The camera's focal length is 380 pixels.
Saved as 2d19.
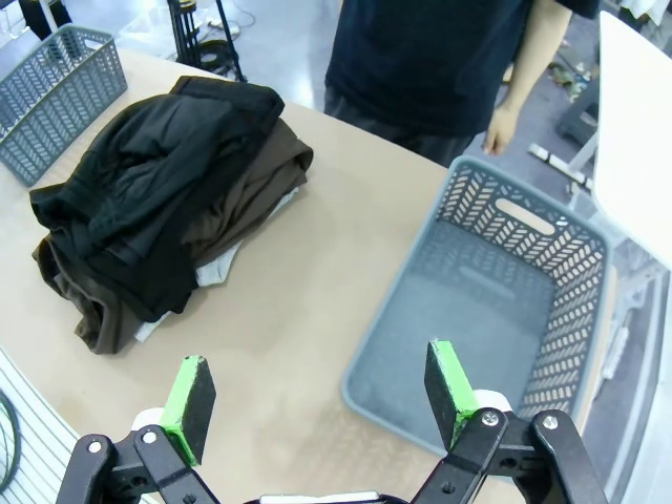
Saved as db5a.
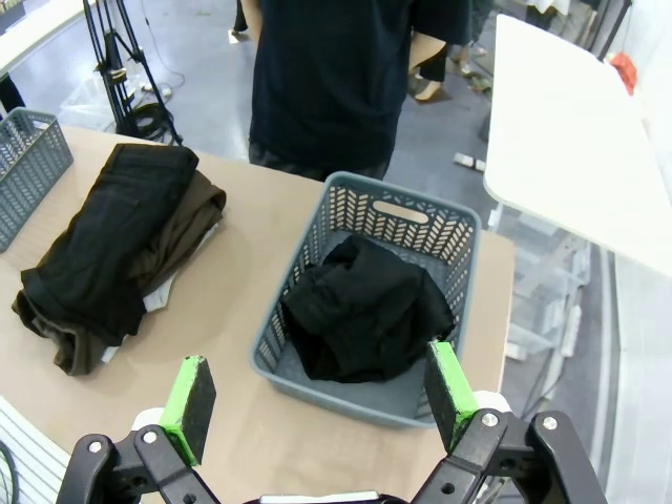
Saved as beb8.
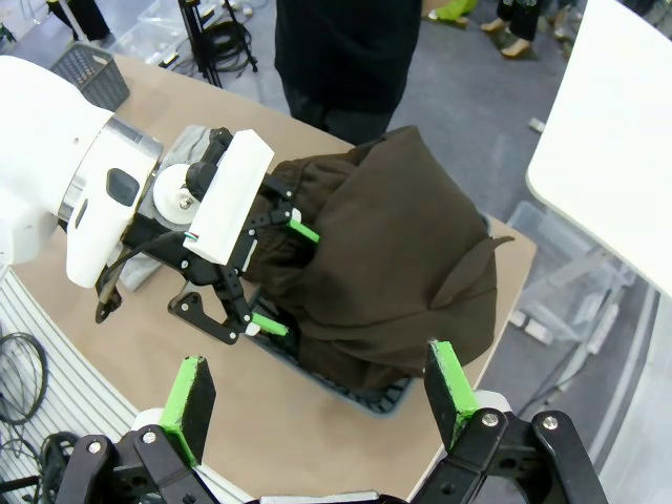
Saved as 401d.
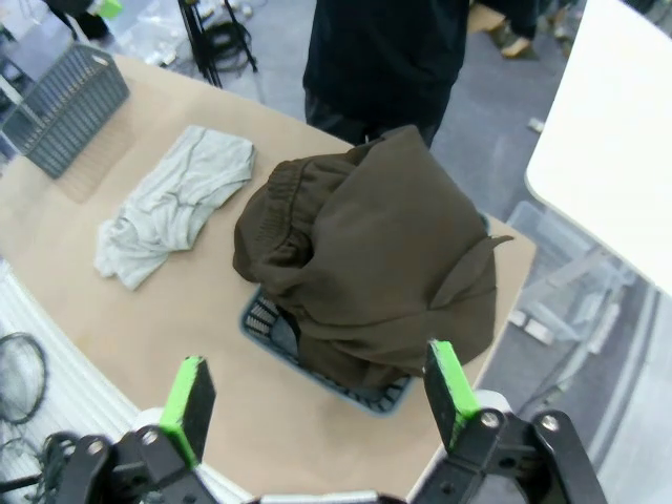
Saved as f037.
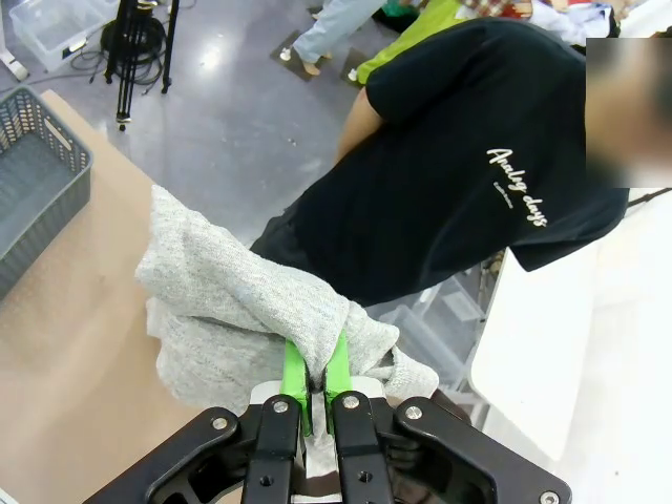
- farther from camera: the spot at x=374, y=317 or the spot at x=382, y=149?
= spot at x=374, y=317
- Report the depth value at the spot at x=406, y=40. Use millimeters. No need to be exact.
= 1980
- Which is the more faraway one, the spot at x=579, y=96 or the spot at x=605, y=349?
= spot at x=605, y=349
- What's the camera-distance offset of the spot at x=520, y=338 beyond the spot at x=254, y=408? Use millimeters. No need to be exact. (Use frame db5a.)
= 961
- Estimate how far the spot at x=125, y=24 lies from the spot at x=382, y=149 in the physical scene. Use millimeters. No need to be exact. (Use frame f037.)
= 1331
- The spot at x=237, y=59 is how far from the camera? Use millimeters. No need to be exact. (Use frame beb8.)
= 1944
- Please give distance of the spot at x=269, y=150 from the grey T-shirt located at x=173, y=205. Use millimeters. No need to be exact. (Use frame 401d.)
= 203
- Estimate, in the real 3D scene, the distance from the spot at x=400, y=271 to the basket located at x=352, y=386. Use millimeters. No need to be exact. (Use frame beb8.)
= 164
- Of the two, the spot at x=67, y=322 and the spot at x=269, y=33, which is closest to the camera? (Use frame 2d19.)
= spot at x=67, y=322
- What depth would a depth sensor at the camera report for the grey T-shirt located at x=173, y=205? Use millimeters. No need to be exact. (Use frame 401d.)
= 628
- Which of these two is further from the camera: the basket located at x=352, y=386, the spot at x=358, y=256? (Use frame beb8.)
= basket located at x=352, y=386
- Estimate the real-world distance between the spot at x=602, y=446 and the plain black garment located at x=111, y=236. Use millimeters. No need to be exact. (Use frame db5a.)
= 1856
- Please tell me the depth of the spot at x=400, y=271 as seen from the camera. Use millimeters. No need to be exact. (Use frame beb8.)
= 367
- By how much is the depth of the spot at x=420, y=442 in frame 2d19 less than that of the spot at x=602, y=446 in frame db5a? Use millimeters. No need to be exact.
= 931
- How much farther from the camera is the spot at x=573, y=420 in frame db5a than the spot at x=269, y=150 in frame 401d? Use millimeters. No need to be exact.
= 618
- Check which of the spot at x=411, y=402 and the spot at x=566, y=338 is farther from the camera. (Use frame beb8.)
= spot at x=566, y=338
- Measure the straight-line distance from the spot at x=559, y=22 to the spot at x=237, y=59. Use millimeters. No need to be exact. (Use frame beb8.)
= 2201
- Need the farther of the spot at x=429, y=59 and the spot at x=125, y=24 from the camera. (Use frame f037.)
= spot at x=125, y=24
